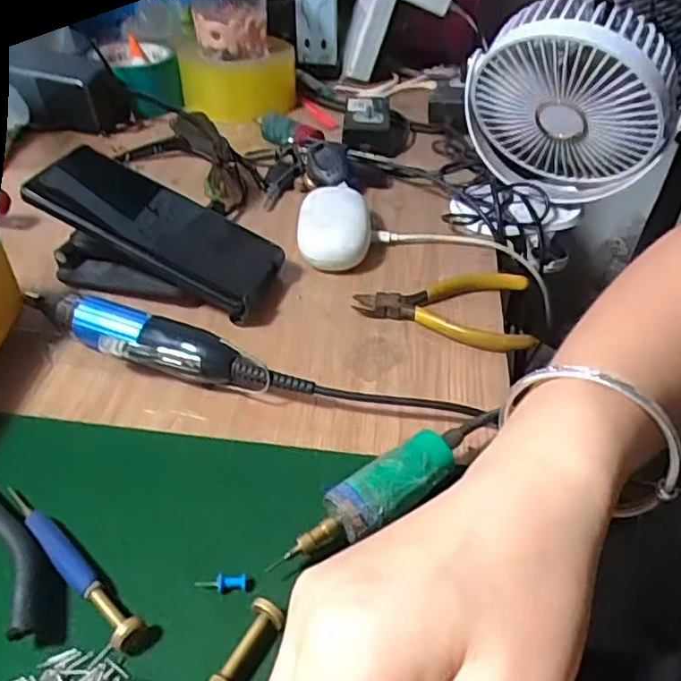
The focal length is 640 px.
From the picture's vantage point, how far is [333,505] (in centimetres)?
30.0

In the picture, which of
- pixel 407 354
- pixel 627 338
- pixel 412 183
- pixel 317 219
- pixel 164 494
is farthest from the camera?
pixel 412 183

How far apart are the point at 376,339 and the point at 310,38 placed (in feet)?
1.726

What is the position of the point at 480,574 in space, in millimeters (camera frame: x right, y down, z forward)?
(33, 54, 149)

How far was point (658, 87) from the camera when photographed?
44.6 centimetres

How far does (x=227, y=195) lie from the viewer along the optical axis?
1.830 ft

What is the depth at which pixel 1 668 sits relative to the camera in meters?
0.262

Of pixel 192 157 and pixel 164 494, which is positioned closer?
pixel 164 494

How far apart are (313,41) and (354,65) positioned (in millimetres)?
59

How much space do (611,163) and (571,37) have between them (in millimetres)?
133

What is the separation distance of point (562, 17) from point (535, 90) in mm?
51

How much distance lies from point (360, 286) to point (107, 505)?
0.230m

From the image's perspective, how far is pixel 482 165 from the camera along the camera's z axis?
561 mm

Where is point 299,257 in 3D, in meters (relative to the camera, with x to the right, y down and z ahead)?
(-0.032, -0.064, 0.493)

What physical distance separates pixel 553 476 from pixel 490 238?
370 mm

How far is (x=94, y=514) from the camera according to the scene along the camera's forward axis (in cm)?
31.8

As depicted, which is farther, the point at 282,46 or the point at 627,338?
the point at 282,46

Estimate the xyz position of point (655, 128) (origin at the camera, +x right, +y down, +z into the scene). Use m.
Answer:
(0.232, -0.156, 0.471)

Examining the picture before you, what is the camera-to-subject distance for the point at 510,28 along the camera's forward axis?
475mm

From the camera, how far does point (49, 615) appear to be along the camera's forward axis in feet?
0.902

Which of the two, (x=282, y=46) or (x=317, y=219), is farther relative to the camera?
(x=282, y=46)

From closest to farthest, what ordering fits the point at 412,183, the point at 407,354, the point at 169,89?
the point at 407,354 < the point at 412,183 < the point at 169,89

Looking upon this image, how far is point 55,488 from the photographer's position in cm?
32.9
